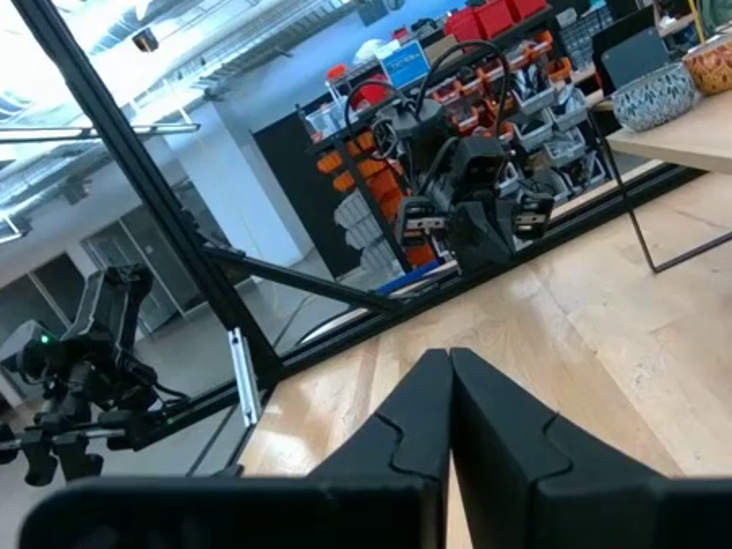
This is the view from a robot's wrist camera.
farther-by the surface at <150, 96> vs the surface at <469, 96>: 279 cm
closer one (the surface at <158, 421>, the surface at <539, 34>): The surface at <158, 421>
measured depth of the surface at <124, 52>: 447 cm
farther from lens, the surface at <609, 374> or the surface at <68, 67>: The surface at <68, 67>
